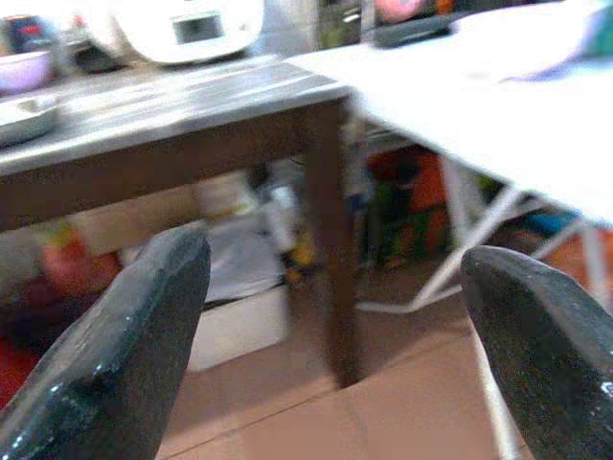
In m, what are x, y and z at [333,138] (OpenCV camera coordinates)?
(0.036, -0.137, 0.585)

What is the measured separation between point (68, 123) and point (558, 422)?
2.091 feet

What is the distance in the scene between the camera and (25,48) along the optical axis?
871mm

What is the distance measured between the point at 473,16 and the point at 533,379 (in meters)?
0.52

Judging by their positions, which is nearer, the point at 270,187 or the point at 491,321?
the point at 491,321

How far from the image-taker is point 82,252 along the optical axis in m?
1.01

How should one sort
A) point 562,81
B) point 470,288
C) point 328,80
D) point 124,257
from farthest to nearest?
point 124,257
point 328,80
point 562,81
point 470,288

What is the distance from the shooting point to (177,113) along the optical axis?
522 millimetres

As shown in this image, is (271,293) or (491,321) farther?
(271,293)

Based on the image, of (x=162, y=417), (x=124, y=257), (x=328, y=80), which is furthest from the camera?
(x=124, y=257)

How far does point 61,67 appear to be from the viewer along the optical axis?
906 mm

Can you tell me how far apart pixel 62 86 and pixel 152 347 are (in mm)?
950

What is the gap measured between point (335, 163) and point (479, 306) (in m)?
0.53

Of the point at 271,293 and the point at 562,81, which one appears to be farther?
the point at 271,293

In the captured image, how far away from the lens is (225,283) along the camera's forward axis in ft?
2.95

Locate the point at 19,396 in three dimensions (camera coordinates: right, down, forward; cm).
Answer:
(-4.2, 2.4, 5.5)

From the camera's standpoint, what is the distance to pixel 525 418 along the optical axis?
7.5 cm

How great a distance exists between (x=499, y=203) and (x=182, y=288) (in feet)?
2.16

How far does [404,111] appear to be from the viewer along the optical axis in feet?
1.46

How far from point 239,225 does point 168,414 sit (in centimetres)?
98.6

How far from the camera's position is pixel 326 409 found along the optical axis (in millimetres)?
875

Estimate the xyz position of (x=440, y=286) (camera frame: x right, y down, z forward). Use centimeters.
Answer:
(34.6, 15.0, 102.9)

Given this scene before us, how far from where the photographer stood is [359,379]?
924 millimetres
